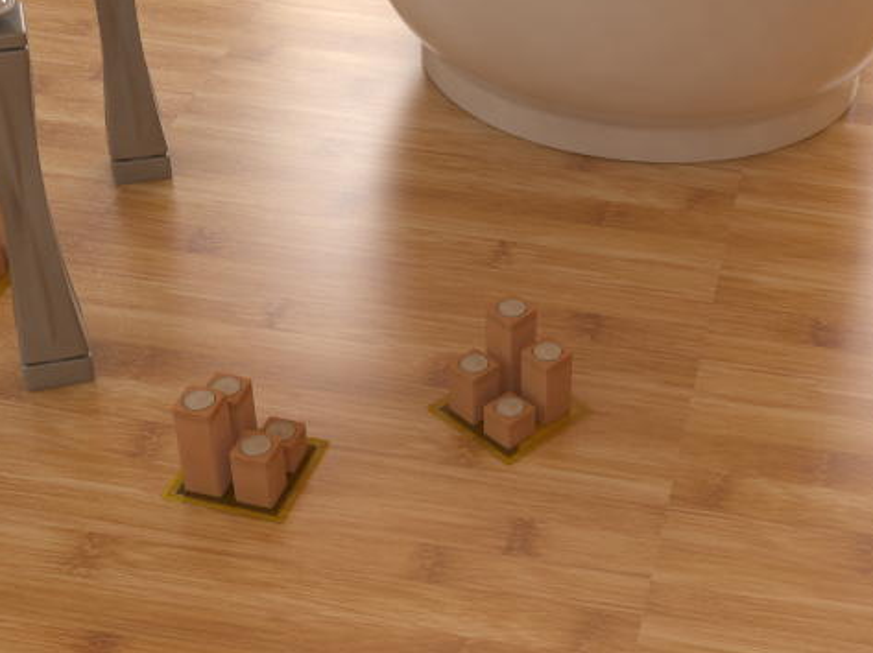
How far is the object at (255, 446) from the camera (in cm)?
180.9
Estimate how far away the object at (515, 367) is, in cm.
191.8
